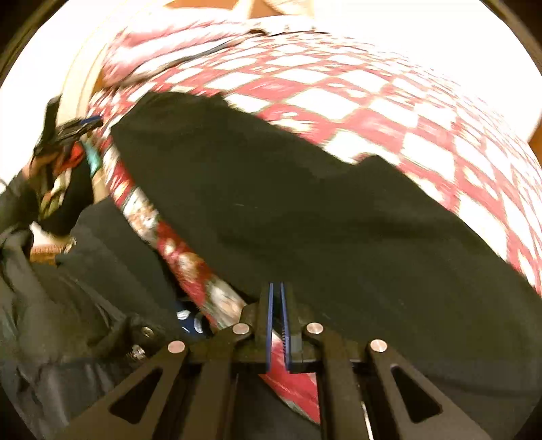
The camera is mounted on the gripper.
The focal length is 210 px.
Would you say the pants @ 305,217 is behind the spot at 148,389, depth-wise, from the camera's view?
yes
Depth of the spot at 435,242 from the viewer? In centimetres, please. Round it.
14 cm
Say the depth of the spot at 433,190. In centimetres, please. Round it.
18 cm
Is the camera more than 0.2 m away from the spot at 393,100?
yes
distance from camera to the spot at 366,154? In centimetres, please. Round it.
21 cm
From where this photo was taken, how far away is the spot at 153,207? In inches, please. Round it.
8 in
